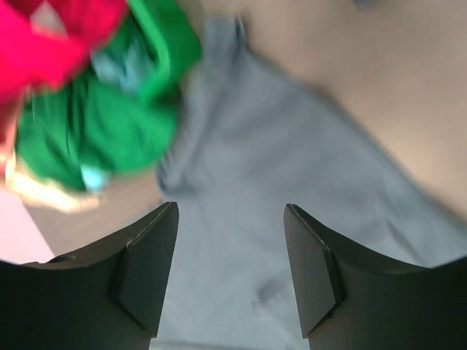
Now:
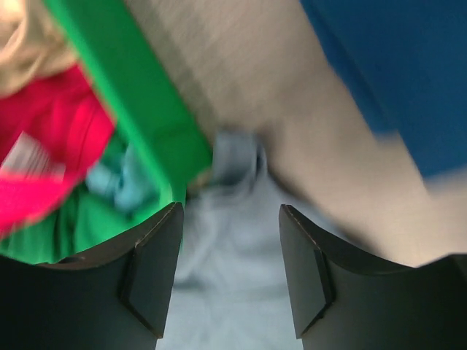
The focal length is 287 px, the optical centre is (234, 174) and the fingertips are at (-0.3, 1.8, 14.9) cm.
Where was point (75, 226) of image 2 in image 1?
[85, 108]
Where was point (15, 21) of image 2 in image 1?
out of view
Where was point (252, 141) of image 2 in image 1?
[233, 21]
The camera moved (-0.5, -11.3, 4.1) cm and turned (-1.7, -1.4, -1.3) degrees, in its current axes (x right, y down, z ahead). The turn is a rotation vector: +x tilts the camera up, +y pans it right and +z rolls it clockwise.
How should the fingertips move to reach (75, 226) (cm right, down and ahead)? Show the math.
In image 1: (85, 108)
Lens distortion: small
Corrected for the turn = (85, 108) rotated by (1.7, 1.4, 1.3) degrees = (94, 97)
Disparity in y = 97 - 226 = -129 px
Pixels from centre = 97 - 174 = -77 px
Depth = (focal length * move down - pixels from centre * move ahead) / disparity = (287 * (-11.3) - (-77) * 4.1) / (-129) = (-3243.1 - (-315.7)) / (-129) = -2927.4 / (-129) = 22.7 cm
Right of the camera ~ -12.8 cm
Down from the camera ~ 4.1 cm
Offset = (right, down, depth) - fingertips = (-12.8, 4.1, 22.7) - (-0.3, 1.8, 14.9) = (-12.5, 2.3, 7.8) cm
Is that point where the fingertips would close? no
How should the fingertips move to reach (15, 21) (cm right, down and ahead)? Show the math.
In image 1: out of view, so can't triangulate
Estimated depth ~ 16.1 cm
Right of the camera ~ -12.4 cm
Down from the camera ~ -8.7 cm
Offset = (right, down, depth) - fingertips = (-12.4, -8.7, 16.1) - (-0.3, 1.8, 14.9) = (-12.1, -10.5, 1.2) cm
Is that point where the fingertips would close? no
